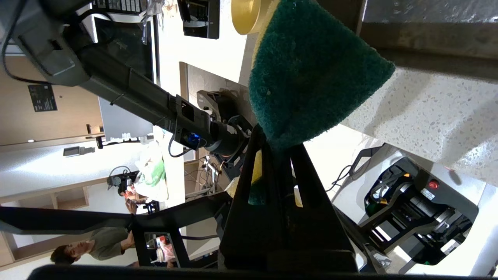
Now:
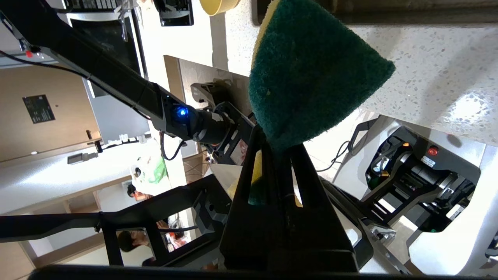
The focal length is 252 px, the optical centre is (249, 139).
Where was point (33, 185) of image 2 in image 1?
[25, 173]
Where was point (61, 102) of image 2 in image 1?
[66, 93]
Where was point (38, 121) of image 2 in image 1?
[40, 110]
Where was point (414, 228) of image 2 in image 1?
[408, 258]
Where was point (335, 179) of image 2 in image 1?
[333, 200]
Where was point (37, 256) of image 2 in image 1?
[17, 247]
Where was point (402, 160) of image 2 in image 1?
[402, 190]
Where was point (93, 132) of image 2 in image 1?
[94, 127]
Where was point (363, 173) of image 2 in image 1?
[362, 198]
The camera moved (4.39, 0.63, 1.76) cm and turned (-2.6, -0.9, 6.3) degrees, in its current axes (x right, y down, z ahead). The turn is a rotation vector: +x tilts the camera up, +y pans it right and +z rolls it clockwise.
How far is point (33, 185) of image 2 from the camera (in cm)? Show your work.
Same point in image 1: (25, 173)
Lens distortion: small
With the camera's turn undone = (25, 173) rotated by (2.6, 0.9, -6.3) degrees = (38, 185)
Parallax in x = 38 - 33 = 5 px, too small to triangulate
Depth ~ 275.5 cm
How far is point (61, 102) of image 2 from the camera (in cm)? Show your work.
Same point in image 1: (66, 93)
Lens distortion: small
With the camera's turn undone = (66, 93) rotated by (2.6, 0.9, -6.3) degrees = (66, 102)
Parallax in x = 66 - 61 = 5 px, too small to triangulate
Depth ~ 277.8 cm
